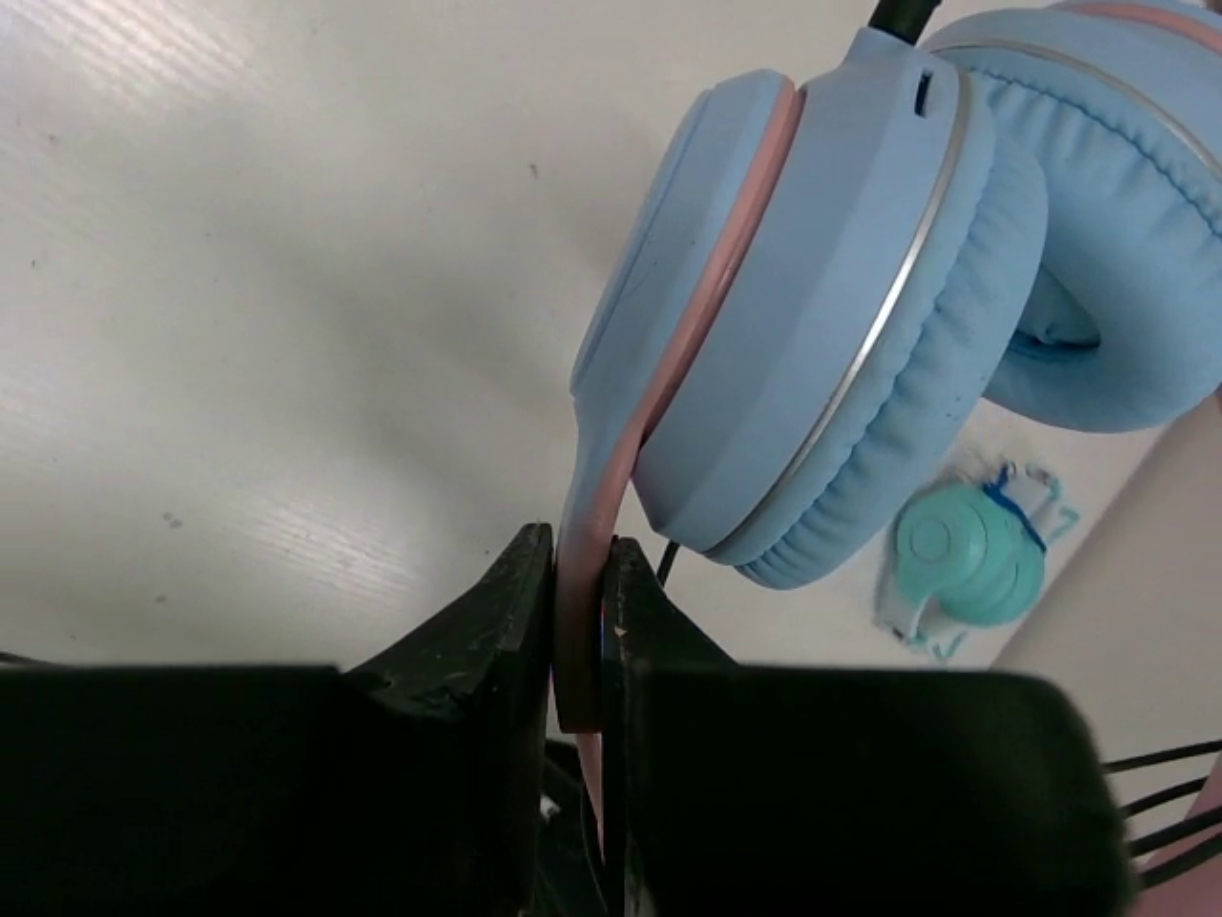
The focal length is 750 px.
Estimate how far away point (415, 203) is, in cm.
32.7
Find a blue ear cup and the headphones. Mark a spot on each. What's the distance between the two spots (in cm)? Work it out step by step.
Blue ear cup: pixel (1114, 104), depth ~ 11.0 cm
Headphones: pixel (974, 214), depth ~ 9.7 cm
Difference across the image ~ 3.5 cm
Depth difference = 11.0 - 9.7 = 1.3 cm
Distance = sqrt(difference across the image**2 + depth difference**2) = sqrt(3.5**2 + 1.3**2) = 3.7 cm
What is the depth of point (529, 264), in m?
0.362
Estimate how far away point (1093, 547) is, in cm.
73.3
